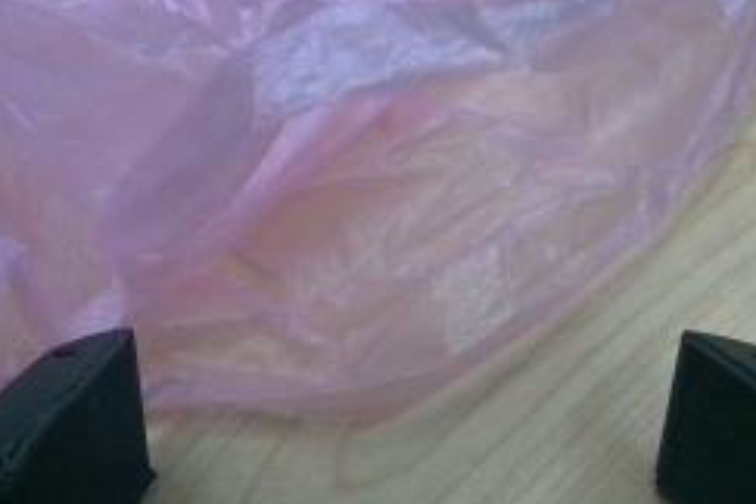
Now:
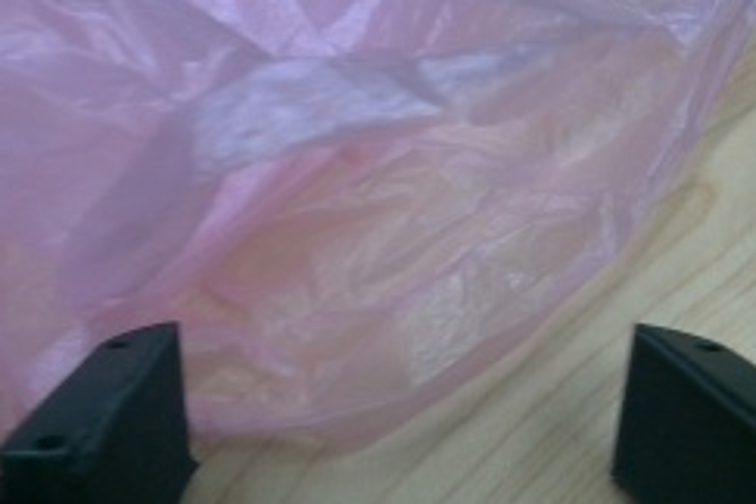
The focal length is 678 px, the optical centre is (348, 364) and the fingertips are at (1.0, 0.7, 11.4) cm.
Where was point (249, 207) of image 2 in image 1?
[286, 171]
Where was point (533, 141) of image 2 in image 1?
[569, 115]
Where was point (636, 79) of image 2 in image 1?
[675, 52]
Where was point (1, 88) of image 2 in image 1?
[54, 35]
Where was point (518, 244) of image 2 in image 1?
[554, 217]
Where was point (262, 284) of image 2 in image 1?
[295, 250]
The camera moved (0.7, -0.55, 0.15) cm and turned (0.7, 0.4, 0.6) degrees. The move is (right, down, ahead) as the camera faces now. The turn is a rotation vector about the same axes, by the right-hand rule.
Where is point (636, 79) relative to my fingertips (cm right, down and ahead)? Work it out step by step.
Match in image 1: (675, 52)
Lens distortion: small
Without the rotation = (675, 52) rotated by (-0.7, -0.4, -0.6) degrees = (664, 60)
Disparity in x = 664 - 636 = 28 px
Pixels from centre = 664 - 348 = 316 px
Depth = (focal length × move right - pixels from centre × move ahead) / disparity = (678 × 0.7 - 316 × 0.15) / 28 = (474.6 - 47.4) / 28 = 427.2 / 28 = 15.3 cm
Right of the camera = (x - centre x) × depth / focal length = (636 - 348) × 15.3 / 678 = 6.5 cm
Down from the camera = (y - centre y) × depth / focal length = (79 - 364) × 15.3 / 678 = -6.4 cm
Offset = (right, down, depth) - fingertips = (6.5, -6.4, 15.3) - (1.0, 0.7, 11.4) = (5.5, -7.1, 3.9) cm
Between the fingers? no
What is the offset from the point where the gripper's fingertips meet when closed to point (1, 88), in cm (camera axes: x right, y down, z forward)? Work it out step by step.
Match in image 1: (54, 35)
Lens distortion: small
Without the rotation = (54, 35) rotated by (-0.7, -0.4, -0.6) degrees = (47, 47)
Disparity in x = 47 - 1 = 46 px
Pixels from centre = 47 - 348 = -301 px
Depth = (focal length × move right - pixels from centre × move ahead) / disparity = (678 × 0.7 - (-301) × 0.15) / 46 = (474.6 - (-45.15)) / 46 = 519.75 / 46 = 11.3 cm
Right of the camera = (x - centre x) × depth / focal length = (1 - 348) × 11.3 / 678 = -5.8 cm
Down from the camera = (y - centre y) × depth / focal length = (88 - 364) × 11.3 / 678 = -4.6 cm
Offset = (right, down, depth) - fingertips = (-5.8, -4.6, 11.3) - (1.0, 0.7, 11.4) = (-6.8, -5.3, -0.1) cm
Between the fingers? no
